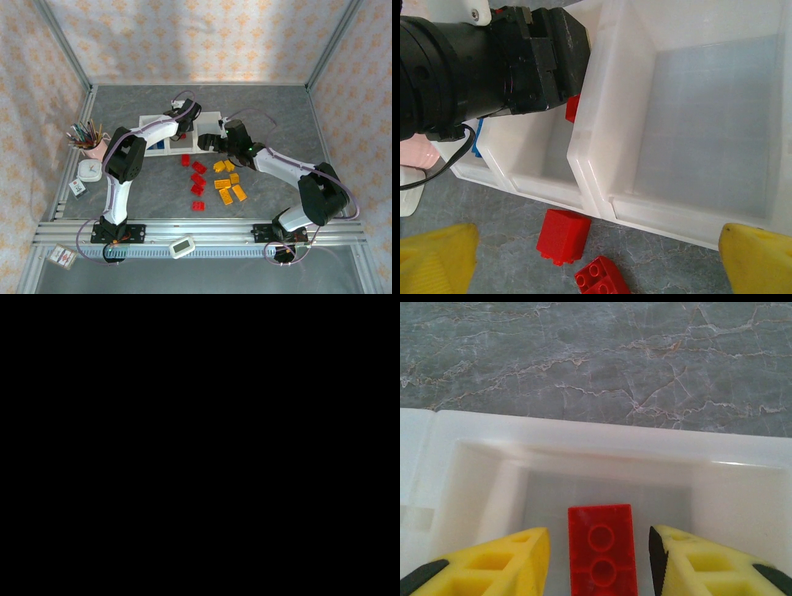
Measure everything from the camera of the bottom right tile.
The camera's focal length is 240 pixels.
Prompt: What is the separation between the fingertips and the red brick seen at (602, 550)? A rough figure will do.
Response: 1 centimetre

